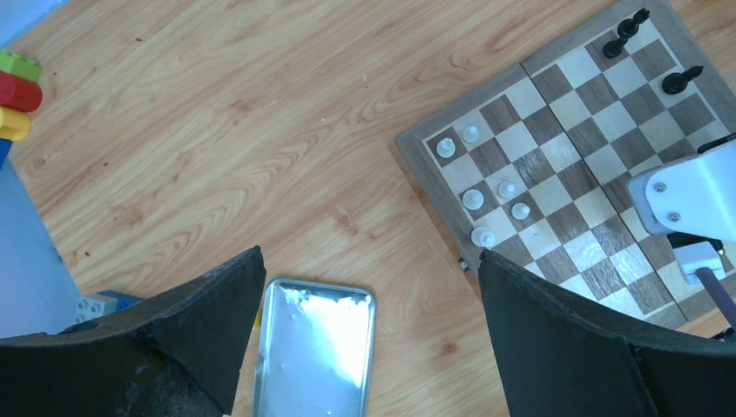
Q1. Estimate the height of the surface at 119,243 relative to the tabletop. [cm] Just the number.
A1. 0.0

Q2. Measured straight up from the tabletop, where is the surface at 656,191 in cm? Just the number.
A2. 15.0

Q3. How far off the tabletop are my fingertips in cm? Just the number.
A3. 25.3

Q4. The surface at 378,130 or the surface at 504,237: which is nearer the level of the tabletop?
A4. surface at 378,130

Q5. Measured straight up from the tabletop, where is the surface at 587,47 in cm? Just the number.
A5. 2.5

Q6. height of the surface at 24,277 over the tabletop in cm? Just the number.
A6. 2.0

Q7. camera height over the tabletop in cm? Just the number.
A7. 40.2

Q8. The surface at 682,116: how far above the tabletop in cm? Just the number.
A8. 2.5

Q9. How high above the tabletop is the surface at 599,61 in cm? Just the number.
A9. 2.5

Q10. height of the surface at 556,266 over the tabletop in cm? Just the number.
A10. 2.5

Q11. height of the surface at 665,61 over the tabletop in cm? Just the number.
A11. 2.5

